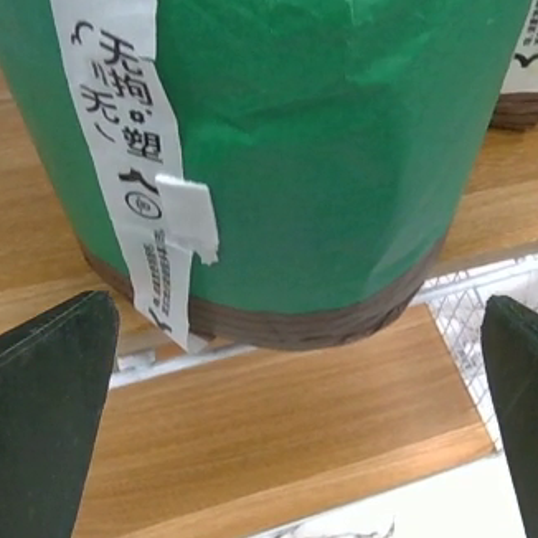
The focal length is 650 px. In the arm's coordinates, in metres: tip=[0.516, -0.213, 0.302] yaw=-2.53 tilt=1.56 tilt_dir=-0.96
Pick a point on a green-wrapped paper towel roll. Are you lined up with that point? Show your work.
Green-wrapped paper towel roll: pixel (330, 2)
Spot straight below the gripper: (290, 313)
Error right in the image ≈ 0.000 m
Error up in the image ≈ -0.006 m, after correcting for the viewing angle (in raw pixels, the point is above the landing spot)
Image right, in the arm's axes = (cos(yaw), sin(yaw)) = (cos(-2.53), sin(-2.53)) = (-0.819, -0.574)
Image up, in the arm's axes = (-sin(yaw), cos(yaw)) = (0.574, -0.819)
Move = error right × image right + error up × image up = 0.000 × (-0.819, -0.574) + (-0.006) × (0.574, -0.819) = (-0.003, 0.005) m
Target = tip + move = (0.516, -0.213) + (-0.003, 0.005) = (0.513, -0.208) m
Distance to move = √((-0.003)² + 0.005²) = 0.006 m
Lined up (within 0.02 m)? 0.006 < 0.02, so yes
